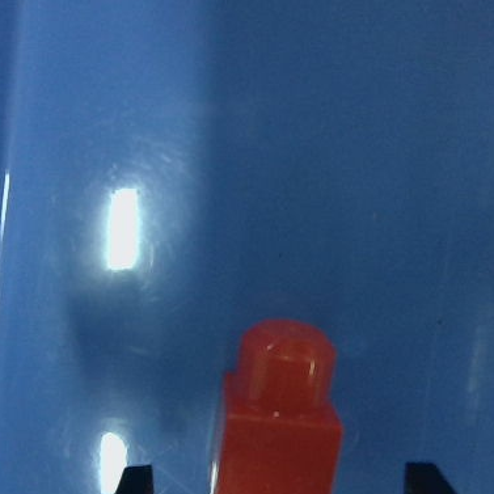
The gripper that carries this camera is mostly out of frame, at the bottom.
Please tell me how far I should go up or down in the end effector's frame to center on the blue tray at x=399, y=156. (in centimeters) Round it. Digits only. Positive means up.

9

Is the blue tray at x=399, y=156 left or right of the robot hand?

right

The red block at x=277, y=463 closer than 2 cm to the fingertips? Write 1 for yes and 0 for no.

1

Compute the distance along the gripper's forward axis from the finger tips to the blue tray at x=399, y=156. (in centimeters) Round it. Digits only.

3

